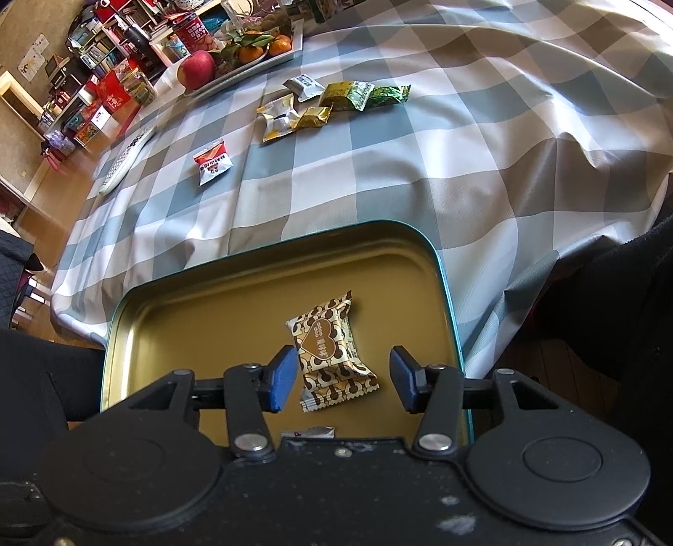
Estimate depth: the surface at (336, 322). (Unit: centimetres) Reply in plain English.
As far as I can tell, the surface at (336, 322) is 18.9 cm from the camera.

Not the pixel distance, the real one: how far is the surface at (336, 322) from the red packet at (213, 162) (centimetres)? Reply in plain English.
A straight line from the surface at (336, 322) to the red packet at (213, 162) would be 28.2 cm long.

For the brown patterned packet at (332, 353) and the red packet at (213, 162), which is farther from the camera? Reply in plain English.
Of the brown patterned packet at (332, 353) and the red packet at (213, 162), the more distant from the viewpoint is the red packet.

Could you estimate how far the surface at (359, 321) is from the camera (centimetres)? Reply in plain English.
Seen from the camera, the surface at (359, 321) lies at a depth of 20.6 cm.

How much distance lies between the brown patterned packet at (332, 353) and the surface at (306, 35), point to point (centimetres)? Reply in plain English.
The vector from the brown patterned packet at (332, 353) to the surface at (306, 35) has a length of 59.9 cm.

